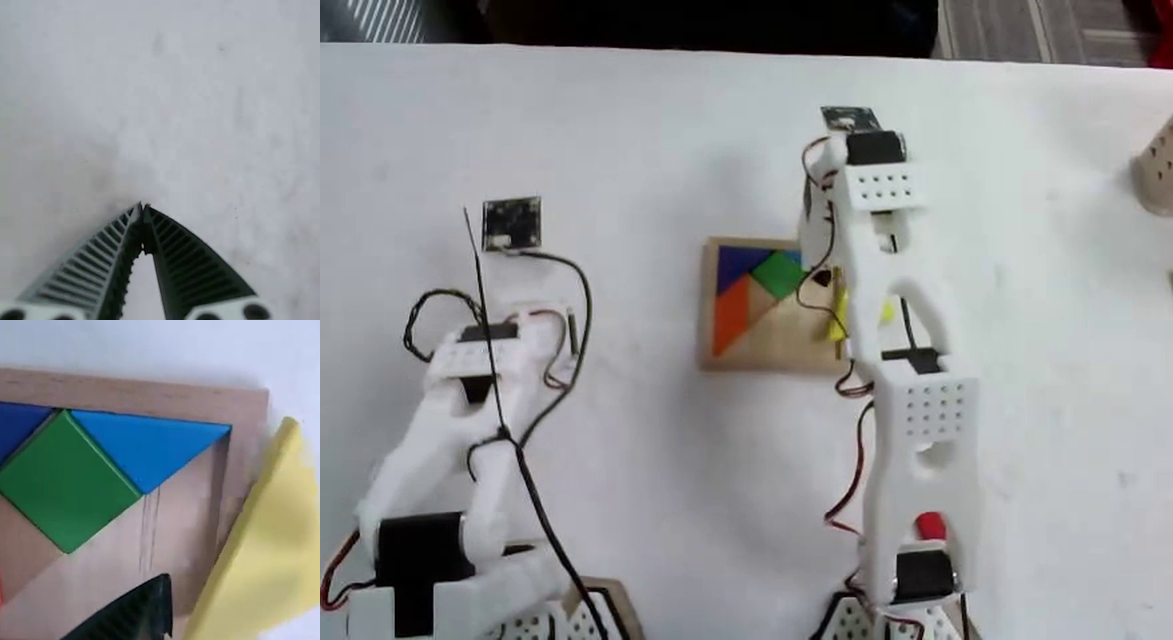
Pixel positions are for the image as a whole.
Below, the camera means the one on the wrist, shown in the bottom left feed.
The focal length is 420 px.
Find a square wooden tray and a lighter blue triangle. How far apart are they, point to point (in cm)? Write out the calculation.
Square wooden tray: at (246, 442), depth ≈ 13.1 cm
Lighter blue triangle: at (144, 442), depth ≈ 13.0 cm
Difference across the image ≈ 3.2 cm
Depth difference = 13.1 - 13.0 = 0.1 cm
Total distance = √(difference across the image² + depth difference²) = √(3.2² + 0.1²) = 3.2 cm
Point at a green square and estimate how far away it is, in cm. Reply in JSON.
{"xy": [62, 480], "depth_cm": 13.5}
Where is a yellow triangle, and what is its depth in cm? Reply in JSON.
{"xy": [272, 555], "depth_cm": 14.8}
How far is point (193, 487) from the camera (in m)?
0.140
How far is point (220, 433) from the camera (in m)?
0.129
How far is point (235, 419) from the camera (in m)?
0.128
